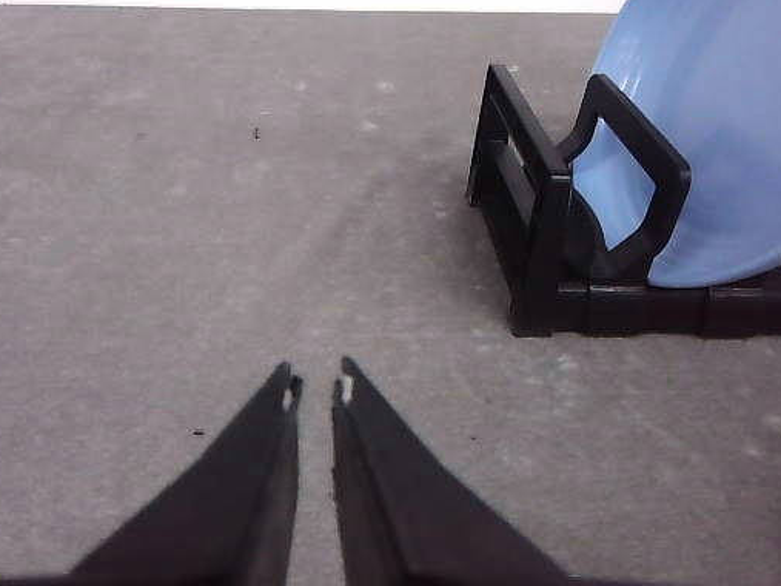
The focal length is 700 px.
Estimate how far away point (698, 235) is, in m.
0.31
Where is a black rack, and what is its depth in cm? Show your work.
Location: (569, 284)
Endpoints: (628, 333), (630, 100)
Size in the image = √((630 − 628)² + (333 − 100)²) = 233 px
True size ≈ 10.6 cm
Distance = focal length × true size / size in the image = 700 × 10.6 / 233 = 31.8 cm
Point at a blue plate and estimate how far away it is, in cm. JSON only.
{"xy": [695, 47], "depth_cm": 35.7}
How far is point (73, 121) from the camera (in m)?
0.48
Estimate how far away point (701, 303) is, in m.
0.30
